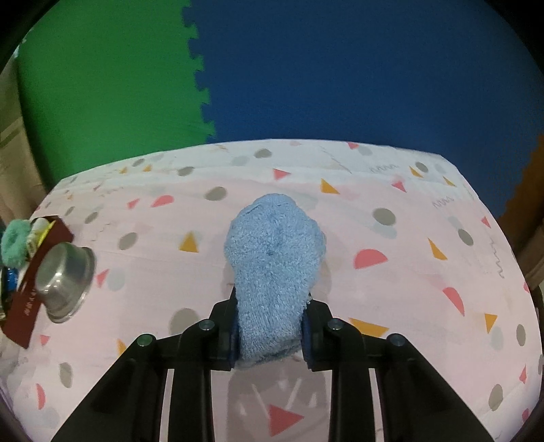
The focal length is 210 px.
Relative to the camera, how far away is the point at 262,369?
0.438 feet

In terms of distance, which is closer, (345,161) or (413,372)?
(413,372)

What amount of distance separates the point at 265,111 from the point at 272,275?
36.0cm

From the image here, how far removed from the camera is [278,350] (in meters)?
0.082

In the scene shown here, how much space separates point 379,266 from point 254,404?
16.7 centimetres

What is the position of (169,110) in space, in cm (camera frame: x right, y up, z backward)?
(-21.6, 25.9, -35.5)

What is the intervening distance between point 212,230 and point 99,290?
16.2 cm

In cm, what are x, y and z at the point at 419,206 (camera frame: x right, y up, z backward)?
(21.3, 3.6, -24.4)

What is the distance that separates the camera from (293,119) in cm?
35.9

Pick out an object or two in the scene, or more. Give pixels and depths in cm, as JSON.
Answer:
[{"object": "worktop", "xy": [425, 289], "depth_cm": 16.2}, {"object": "blue sock", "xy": [272, 272], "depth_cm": 9.5}]

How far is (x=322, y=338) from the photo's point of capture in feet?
0.233

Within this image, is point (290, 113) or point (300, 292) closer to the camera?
point (300, 292)

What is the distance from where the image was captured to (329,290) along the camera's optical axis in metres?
0.176

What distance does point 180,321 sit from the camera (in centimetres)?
16.1

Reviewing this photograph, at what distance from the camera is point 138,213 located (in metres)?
0.267

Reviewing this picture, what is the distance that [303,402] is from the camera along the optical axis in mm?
113

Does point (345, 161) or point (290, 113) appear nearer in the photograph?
point (345, 161)

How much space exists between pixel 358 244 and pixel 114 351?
273mm
